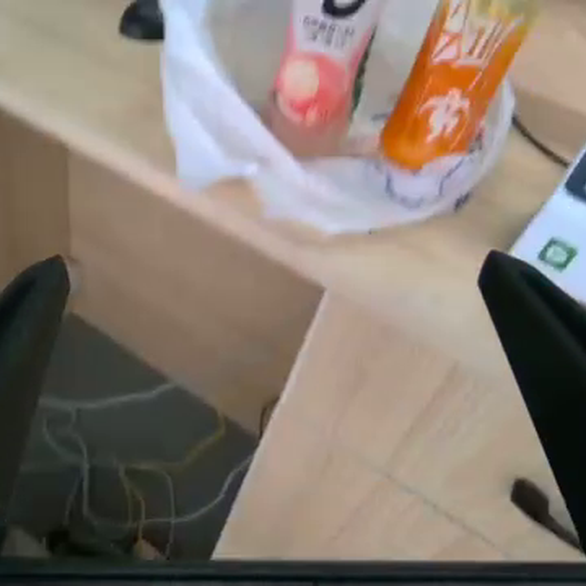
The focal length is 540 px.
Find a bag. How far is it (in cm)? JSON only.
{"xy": [347, 194], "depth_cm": 32.9}
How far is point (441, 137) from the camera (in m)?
0.385
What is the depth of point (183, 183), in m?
0.371
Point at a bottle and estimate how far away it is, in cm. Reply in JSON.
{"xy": [477, 26], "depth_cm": 34.1}
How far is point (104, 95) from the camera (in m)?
0.415
